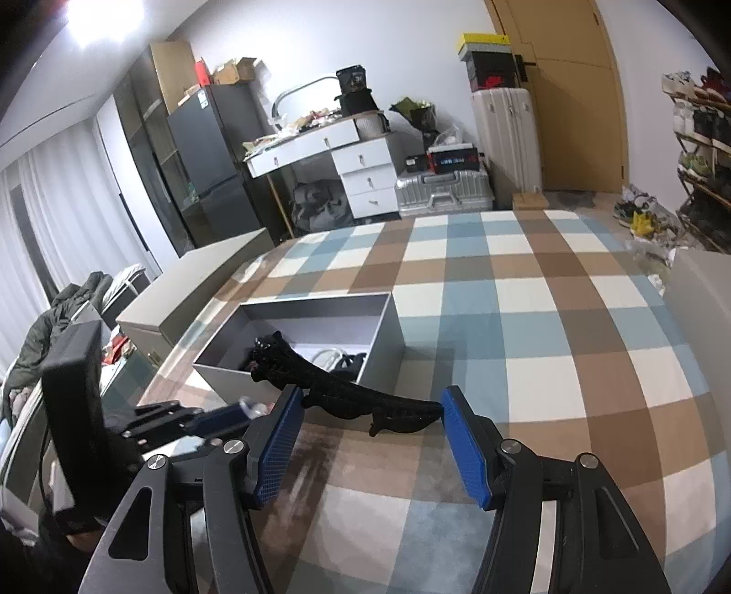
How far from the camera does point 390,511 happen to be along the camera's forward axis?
0.507 ft

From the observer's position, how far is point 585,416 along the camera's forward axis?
15.9 centimetres

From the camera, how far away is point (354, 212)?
5.562 feet

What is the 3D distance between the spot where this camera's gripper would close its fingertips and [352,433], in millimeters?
102

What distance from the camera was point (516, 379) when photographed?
20.7 centimetres

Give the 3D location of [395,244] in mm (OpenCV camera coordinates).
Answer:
(36, -123, 462)

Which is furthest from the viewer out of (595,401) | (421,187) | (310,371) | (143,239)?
(143,239)

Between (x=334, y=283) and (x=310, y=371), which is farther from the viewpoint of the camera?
(x=334, y=283)

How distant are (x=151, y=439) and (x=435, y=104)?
2.038 metres

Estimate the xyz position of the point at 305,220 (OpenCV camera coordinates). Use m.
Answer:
(-0.489, -0.693, 1.894)

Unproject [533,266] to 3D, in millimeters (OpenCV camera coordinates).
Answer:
(205, -65, 318)

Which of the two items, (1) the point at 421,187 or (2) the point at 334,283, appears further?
(1) the point at 421,187

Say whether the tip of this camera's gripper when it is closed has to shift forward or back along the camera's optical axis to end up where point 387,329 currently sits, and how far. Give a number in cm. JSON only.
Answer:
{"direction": "forward", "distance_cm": 9.4}

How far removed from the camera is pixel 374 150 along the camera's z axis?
1387 millimetres

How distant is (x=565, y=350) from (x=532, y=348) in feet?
0.108

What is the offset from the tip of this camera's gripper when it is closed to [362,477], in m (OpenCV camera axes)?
(-0.009, 0.079, 0.050)

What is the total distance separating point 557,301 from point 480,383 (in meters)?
0.139

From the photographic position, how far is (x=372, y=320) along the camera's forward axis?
26.1 cm

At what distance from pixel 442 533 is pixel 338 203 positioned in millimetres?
1970

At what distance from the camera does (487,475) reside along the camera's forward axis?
63 millimetres

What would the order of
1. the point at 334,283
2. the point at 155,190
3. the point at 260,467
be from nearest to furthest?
1. the point at 260,467
2. the point at 334,283
3. the point at 155,190

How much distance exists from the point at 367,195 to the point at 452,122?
2.560 ft

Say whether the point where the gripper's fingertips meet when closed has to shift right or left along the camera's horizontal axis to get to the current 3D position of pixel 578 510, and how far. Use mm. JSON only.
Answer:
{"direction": "right", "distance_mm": 52}

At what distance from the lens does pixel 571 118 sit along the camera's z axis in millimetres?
1188

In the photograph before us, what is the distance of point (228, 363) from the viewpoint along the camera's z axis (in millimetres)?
276

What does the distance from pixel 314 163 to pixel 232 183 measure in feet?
2.144

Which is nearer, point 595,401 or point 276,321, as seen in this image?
point 595,401
